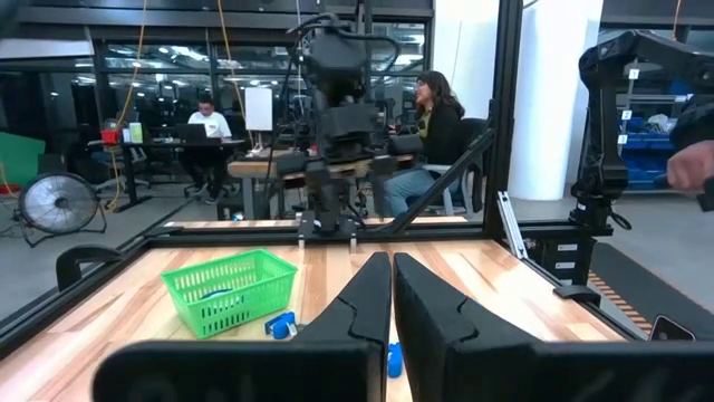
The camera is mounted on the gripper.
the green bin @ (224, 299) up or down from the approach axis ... down
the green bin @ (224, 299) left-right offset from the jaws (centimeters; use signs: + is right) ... -17.6
